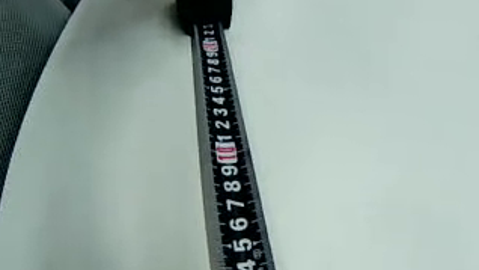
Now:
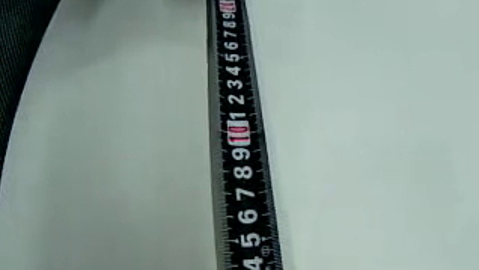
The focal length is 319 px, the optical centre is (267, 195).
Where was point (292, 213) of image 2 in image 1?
[278, 224]
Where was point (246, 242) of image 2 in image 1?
[238, 246]
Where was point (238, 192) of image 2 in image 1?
[229, 203]
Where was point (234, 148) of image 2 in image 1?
[223, 165]
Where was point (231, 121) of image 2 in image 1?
[219, 143]
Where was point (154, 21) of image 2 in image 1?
[144, 63]
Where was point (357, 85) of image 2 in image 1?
[331, 109]
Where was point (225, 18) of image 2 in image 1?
[209, 57]
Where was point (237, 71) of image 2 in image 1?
[222, 101]
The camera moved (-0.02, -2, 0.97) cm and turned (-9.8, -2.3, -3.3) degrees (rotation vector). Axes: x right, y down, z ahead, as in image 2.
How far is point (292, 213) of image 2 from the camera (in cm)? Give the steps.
In image 1: (278, 224)
Lens distortion: small
With the camera's turn undone = (278, 224) rotated by (9.8, 2.3, 3.3) degrees = (291, 170)
Disparity in y = 170 - 213 = -43 px
Pixels from centre = 170 - 195 = -25 px
Depth = (focal length * move down - pixels from centre * move ahead) / disparity = (319 * (-2) - (-25) * 0.97) / (-43) = (-638 - (-24.25)) / (-43) = -613.75 / (-43) = 14.3 cm
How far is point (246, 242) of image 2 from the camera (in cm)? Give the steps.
In image 1: (238, 246)
Lens distortion: small
With the camera's turn undone = (238, 246) rotated by (9.8, 2.3, 3.3) degrees = (250, 190)
Disparity in y = 190 - 242 = -52 px
Pixels from centre = 190 - 195 = -5 px
Depth = (focal length * move down - pixels from centre * move ahead) / disparity = (319 * (-2) - (-5) * 0.97) / (-52) = (-638 - (-4.85)) / (-52) = -633.15 / (-52) = 12.2 cm
